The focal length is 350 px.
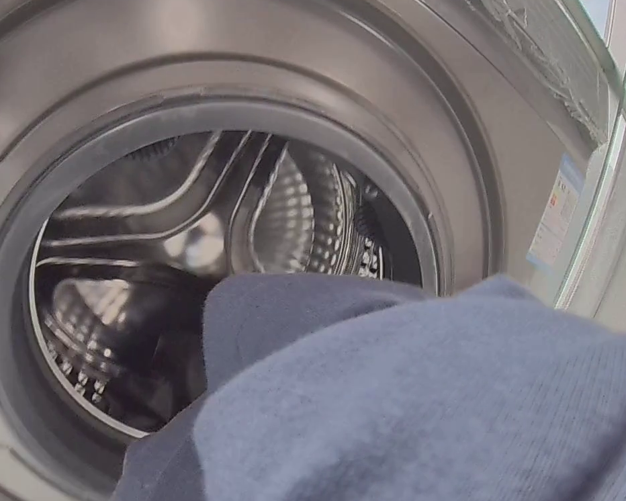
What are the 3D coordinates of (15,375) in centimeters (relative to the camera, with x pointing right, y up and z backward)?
(-17.4, -7.1, -15.6)

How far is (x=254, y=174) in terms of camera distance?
472 millimetres

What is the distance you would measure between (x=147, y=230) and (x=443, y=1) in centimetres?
40.5

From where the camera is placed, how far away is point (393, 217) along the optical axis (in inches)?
9.67

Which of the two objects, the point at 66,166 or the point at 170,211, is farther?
the point at 170,211

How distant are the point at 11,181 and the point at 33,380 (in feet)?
0.44

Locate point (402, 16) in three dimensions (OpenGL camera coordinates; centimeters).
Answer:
(5.4, 14.2, -18.5)

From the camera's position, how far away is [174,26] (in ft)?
0.48

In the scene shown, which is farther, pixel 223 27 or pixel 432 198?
pixel 432 198

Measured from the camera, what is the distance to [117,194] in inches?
15.84

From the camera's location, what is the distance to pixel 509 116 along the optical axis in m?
0.24

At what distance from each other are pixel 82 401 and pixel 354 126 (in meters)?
0.30

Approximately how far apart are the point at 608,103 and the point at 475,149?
23.2 cm

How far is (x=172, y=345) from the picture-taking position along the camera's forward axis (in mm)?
391

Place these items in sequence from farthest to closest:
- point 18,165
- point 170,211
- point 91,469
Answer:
point 170,211
point 91,469
point 18,165

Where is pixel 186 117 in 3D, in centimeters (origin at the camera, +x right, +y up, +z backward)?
(-6.2, 6.5, -15.9)

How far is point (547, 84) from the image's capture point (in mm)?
243

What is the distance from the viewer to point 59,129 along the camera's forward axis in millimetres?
140

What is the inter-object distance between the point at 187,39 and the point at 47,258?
0.39 m

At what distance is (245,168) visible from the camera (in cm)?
46.1

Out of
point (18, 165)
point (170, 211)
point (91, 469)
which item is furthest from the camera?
point (170, 211)

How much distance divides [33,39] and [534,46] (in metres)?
0.33

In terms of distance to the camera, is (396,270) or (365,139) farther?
(396,270)
